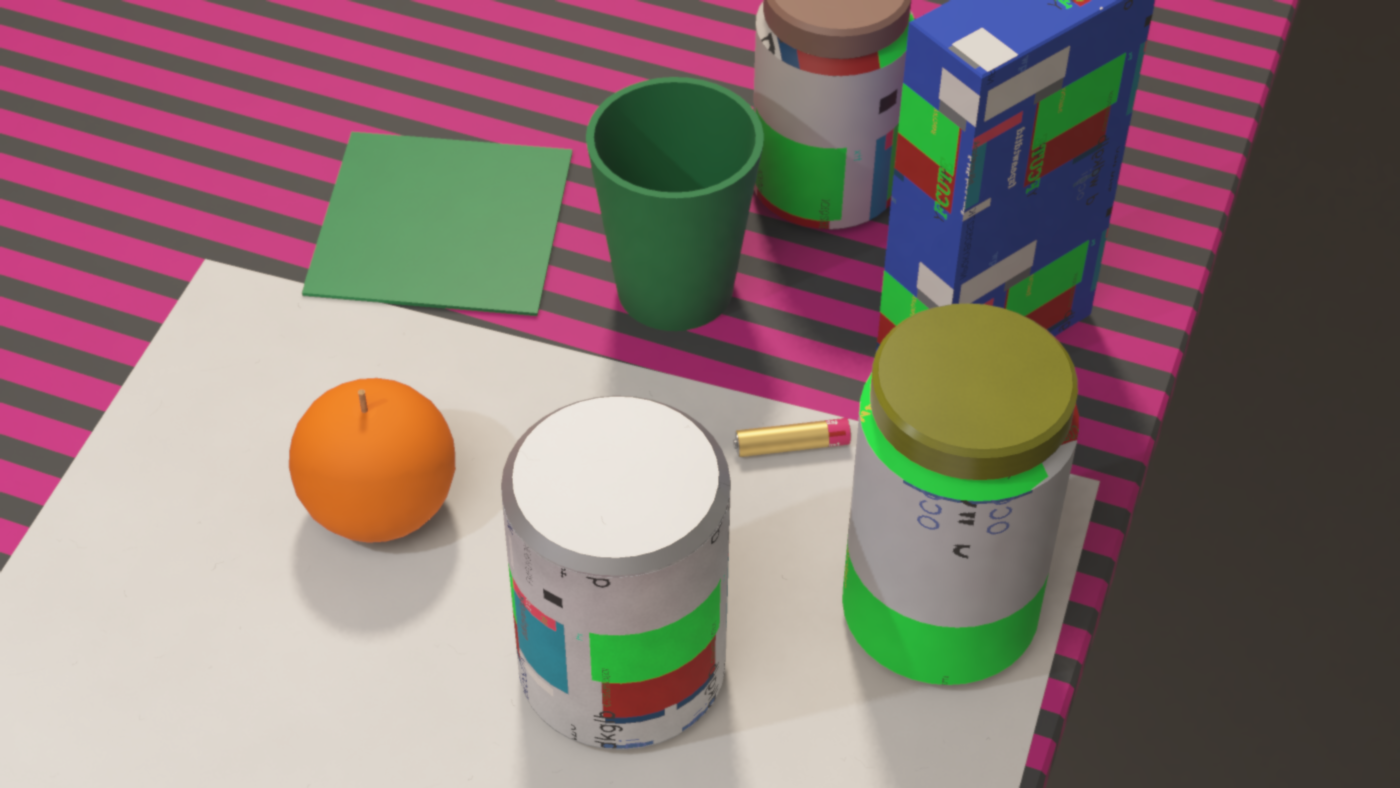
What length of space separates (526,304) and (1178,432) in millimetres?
1297

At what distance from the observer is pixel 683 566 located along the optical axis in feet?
2.308

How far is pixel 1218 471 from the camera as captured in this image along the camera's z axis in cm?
206.7

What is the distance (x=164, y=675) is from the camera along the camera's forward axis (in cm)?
79.6

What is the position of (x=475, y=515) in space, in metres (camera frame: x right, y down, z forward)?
(-0.085, 0.046, 0.844)

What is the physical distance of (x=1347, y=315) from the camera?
7.209 feet

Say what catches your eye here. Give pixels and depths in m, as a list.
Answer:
- jar (958, 491): 0.709 m
- can (618, 569): 0.695 m

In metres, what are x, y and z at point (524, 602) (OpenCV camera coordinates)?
(-0.058, 0.068, 0.733)

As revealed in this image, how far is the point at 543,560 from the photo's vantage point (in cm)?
70.1

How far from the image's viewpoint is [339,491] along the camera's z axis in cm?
79.7

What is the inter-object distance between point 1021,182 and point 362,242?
0.287 meters

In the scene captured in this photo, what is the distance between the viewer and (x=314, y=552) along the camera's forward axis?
83.2 cm

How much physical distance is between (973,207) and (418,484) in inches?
8.75

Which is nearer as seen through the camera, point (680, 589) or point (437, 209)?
point (680, 589)

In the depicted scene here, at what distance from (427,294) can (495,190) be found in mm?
66

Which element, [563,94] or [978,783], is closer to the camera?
[978,783]

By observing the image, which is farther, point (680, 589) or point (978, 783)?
point (978, 783)

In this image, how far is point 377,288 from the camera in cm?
91.7
